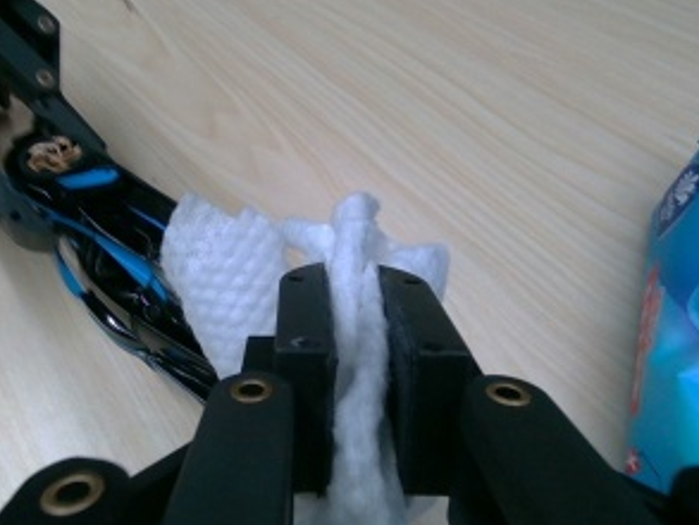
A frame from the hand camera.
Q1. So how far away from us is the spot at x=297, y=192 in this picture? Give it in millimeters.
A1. Maybe 243 mm.

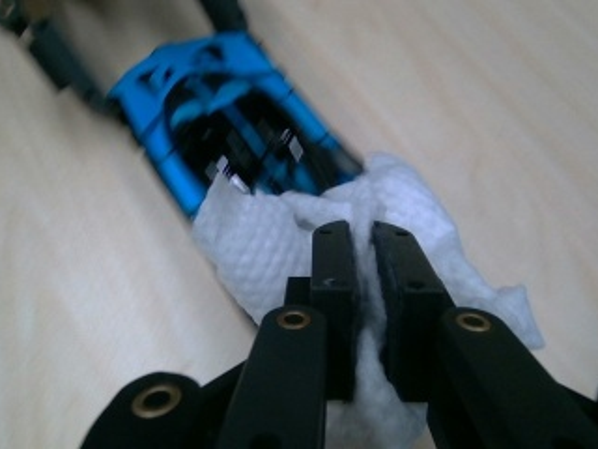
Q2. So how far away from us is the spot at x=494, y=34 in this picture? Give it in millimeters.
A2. Maybe 216 mm.

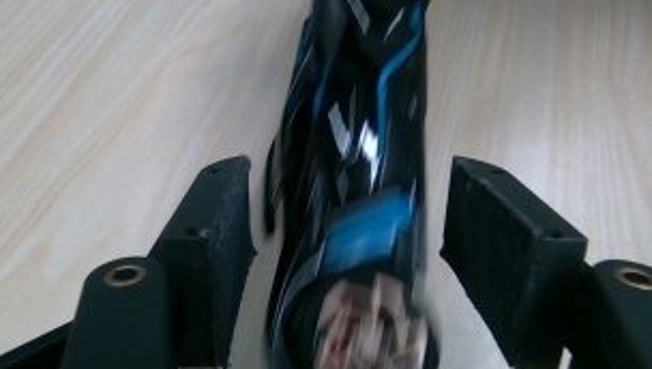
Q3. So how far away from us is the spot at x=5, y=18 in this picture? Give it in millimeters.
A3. Maybe 204 mm.

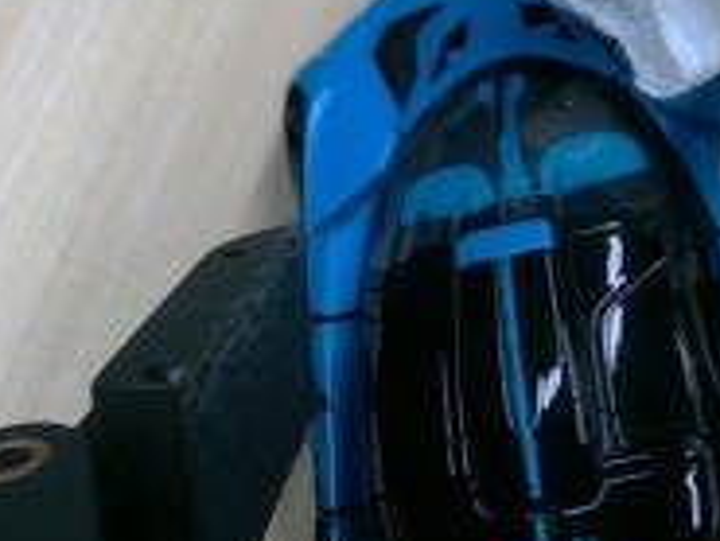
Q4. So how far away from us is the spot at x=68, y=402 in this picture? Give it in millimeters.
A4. Maybe 137 mm.

